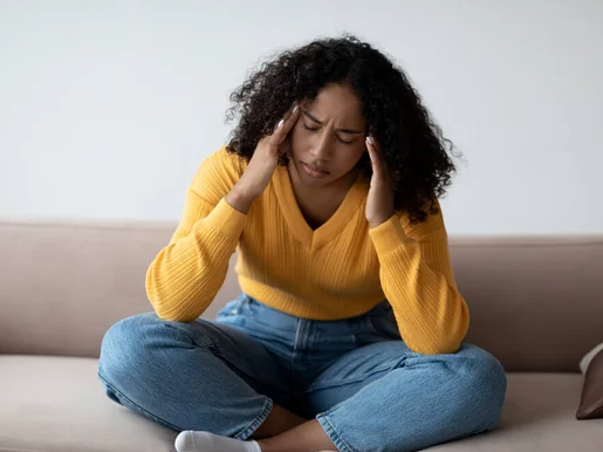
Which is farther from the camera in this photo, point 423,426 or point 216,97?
point 216,97

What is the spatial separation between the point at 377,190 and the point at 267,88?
33 cm

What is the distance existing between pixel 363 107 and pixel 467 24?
1.20 m

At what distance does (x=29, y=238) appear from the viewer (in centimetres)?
250

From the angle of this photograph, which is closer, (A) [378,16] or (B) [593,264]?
(B) [593,264]

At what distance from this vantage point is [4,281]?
2.49 metres

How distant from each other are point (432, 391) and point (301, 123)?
1.97 ft

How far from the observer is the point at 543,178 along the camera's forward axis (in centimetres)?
311

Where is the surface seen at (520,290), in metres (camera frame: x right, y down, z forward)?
(0.55, 0.16, 2.42)

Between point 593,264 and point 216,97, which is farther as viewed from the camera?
point 216,97

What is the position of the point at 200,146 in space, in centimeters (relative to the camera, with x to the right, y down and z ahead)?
(-33, -26, 318)

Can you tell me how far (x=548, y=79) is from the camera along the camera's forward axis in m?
3.05

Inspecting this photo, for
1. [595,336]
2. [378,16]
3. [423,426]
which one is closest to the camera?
[423,426]

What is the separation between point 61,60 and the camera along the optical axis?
3204mm

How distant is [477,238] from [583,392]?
541 millimetres

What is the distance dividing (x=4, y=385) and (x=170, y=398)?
44 cm

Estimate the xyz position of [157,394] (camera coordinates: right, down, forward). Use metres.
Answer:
(-0.28, 0.33, 1.89)

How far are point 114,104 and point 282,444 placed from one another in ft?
5.34

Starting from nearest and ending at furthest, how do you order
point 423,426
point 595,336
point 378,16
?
1. point 423,426
2. point 595,336
3. point 378,16

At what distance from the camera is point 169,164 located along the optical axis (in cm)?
320

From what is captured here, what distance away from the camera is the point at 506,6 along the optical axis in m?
3.03

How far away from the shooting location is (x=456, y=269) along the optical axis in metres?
2.44

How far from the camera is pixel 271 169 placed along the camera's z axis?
2.00 metres
